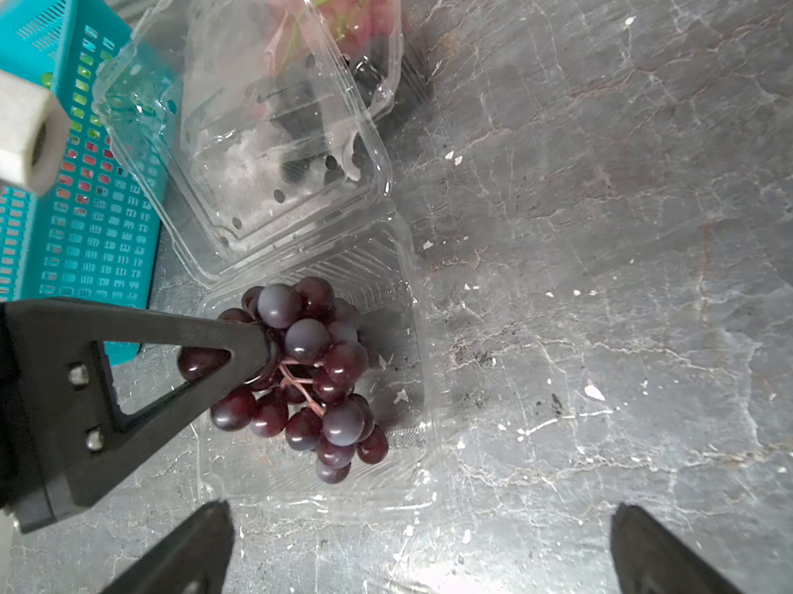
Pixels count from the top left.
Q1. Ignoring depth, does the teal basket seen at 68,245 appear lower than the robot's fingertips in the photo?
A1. no

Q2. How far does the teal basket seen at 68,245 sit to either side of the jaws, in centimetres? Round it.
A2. 30 left

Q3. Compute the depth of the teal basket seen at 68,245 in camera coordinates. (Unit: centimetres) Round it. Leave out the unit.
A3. 32

